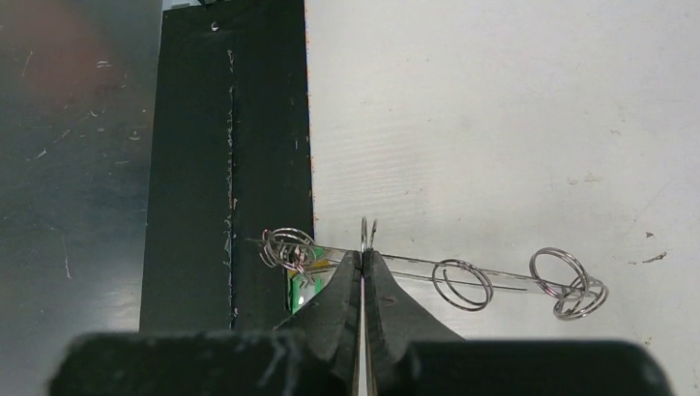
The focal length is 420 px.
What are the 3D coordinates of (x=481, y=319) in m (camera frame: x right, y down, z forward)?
(0.088, 0.081, 0.274)

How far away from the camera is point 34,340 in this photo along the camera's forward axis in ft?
0.996

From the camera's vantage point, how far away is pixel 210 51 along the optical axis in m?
0.362

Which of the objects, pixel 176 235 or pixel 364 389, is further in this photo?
pixel 176 235

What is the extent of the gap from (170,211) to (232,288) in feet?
0.260

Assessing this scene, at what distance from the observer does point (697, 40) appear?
31.7cm

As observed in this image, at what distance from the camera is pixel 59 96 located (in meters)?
0.365

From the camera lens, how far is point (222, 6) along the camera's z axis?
37.5 centimetres

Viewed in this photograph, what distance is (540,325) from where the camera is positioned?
26.8 cm

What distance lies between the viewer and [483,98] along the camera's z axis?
1.056 feet

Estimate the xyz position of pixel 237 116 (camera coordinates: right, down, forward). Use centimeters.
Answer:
(-9.0, -6.6, 34.2)

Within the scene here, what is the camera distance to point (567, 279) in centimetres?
27.5

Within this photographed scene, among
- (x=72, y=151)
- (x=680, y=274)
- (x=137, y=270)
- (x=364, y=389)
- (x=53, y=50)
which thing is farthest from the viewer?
(x=53, y=50)

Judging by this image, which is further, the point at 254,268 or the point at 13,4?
the point at 13,4

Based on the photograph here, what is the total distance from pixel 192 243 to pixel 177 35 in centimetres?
18.7

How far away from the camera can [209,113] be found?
0.344m

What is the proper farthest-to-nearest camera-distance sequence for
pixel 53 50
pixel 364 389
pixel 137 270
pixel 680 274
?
1. pixel 53 50
2. pixel 137 270
3. pixel 680 274
4. pixel 364 389

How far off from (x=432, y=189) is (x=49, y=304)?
29.3 centimetres

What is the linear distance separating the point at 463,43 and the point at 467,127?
0.074 m

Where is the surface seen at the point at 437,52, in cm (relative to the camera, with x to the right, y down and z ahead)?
(7.1, -11.8, 33.8)

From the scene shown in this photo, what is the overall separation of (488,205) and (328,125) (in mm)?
136

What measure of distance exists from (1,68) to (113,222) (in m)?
0.190

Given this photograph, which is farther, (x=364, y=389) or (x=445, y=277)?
(x=445, y=277)
